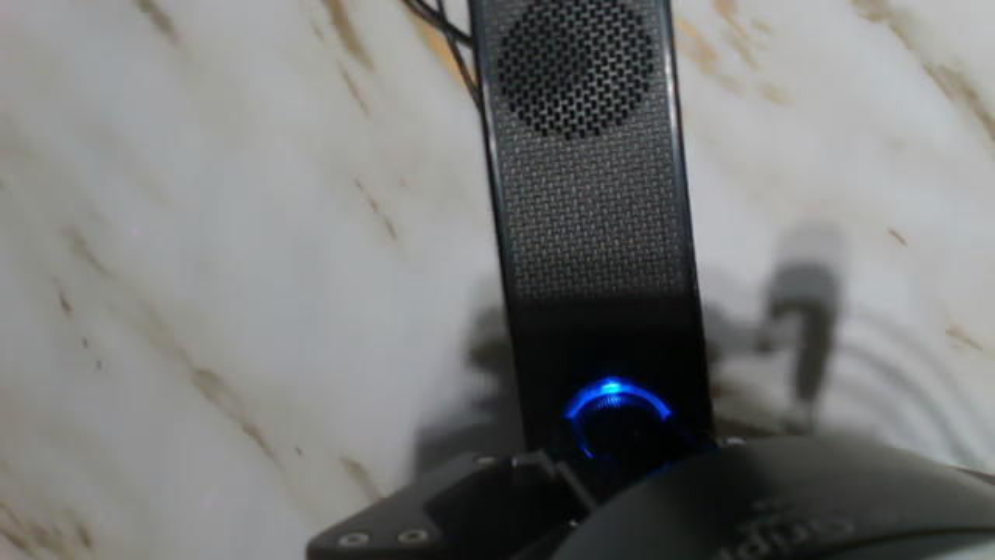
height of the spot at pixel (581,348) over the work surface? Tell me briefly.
Its height is 4.5 cm.

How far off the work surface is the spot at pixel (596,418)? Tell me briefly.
It's 5.7 cm up.

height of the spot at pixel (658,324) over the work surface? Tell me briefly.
Its height is 4.5 cm.

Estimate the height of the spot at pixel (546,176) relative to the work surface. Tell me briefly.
It's 4.7 cm up.

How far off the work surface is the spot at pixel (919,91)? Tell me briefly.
It's 0.0 cm up.

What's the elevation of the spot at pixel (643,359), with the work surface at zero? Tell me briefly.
Its height is 4.5 cm.

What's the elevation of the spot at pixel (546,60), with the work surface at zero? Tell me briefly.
Its height is 4.8 cm.

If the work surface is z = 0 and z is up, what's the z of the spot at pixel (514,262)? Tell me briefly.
Its height is 4.6 cm.

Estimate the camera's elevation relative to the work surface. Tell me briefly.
It's 27.1 cm up.

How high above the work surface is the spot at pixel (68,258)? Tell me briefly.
It's 0.0 cm up.

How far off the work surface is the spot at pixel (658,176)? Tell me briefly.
Its height is 4.8 cm.

